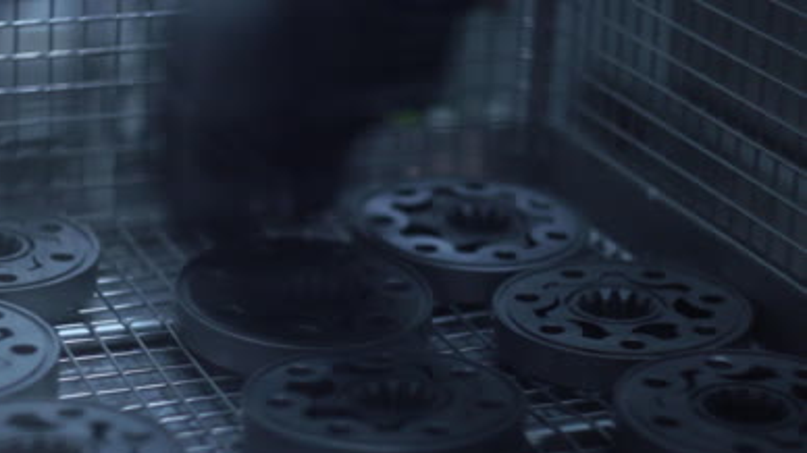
The camera is separated from the toothed inner ring at 396,395 by 104.6 centimetres.
From the lens, the center bore hole at 745,406 is about 105.3 centimetres away.
The span of the toothed inner ring at 396,395 along its longest direction is 3.5 centimetres.
The estimated length of the center bore hole at 745,406 is 3.3 centimetres.
